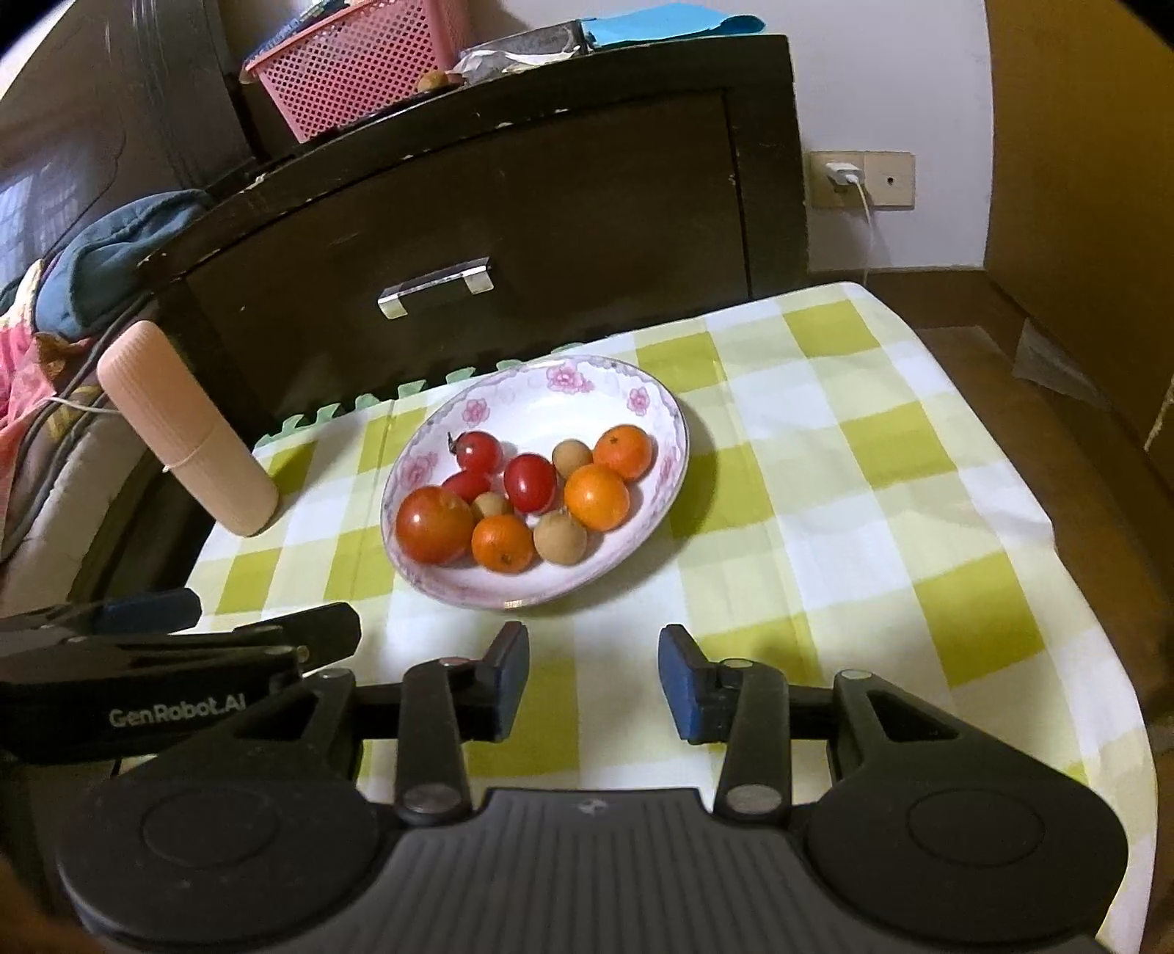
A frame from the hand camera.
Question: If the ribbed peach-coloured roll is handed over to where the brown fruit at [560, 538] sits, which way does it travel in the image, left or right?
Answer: right

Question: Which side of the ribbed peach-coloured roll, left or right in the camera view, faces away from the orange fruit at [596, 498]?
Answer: left

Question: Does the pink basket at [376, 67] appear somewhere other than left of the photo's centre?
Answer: no

